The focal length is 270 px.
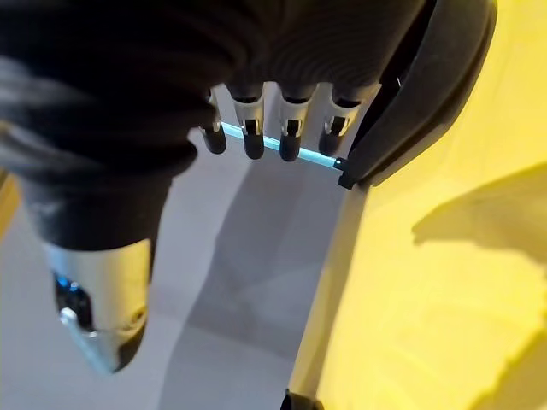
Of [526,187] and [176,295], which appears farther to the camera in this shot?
[176,295]

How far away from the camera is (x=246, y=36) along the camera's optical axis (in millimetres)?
63

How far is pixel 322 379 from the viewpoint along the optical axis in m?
0.277

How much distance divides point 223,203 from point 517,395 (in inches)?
28.84

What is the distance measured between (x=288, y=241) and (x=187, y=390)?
0.456 metres

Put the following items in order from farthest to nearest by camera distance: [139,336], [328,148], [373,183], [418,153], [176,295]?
[176,295] → [373,183] → [418,153] → [328,148] → [139,336]

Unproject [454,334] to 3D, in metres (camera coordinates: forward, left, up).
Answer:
(0.135, -0.097, -0.058)

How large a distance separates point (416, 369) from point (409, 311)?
36 millimetres

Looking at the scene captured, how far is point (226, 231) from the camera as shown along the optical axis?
2.530 ft

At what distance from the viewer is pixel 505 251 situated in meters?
0.120

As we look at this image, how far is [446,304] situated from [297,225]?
63.6 cm

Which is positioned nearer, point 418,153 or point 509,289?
point 509,289

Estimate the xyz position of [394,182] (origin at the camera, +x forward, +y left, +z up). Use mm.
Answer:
(276, -137, 37)

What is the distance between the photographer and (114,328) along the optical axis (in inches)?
2.81

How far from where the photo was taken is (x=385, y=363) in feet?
0.597

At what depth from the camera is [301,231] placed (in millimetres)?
777

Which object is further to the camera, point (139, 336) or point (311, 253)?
point (311, 253)

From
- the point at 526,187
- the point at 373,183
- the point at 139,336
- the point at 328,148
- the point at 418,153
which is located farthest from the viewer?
the point at 373,183

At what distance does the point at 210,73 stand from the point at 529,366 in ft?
0.467

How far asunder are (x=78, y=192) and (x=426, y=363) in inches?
6.91

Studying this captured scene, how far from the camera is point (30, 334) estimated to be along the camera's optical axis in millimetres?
623

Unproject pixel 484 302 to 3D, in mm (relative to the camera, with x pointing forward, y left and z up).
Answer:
(123, -103, -39)

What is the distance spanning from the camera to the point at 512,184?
0.126 meters
